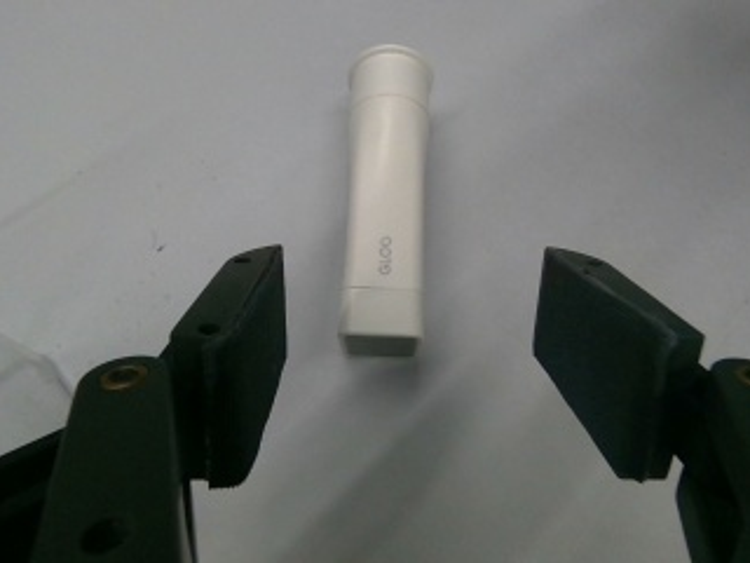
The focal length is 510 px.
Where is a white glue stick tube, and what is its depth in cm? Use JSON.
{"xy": [380, 331], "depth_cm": 11.7}
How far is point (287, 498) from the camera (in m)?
0.119
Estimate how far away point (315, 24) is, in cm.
18.9
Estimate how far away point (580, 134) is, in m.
0.168
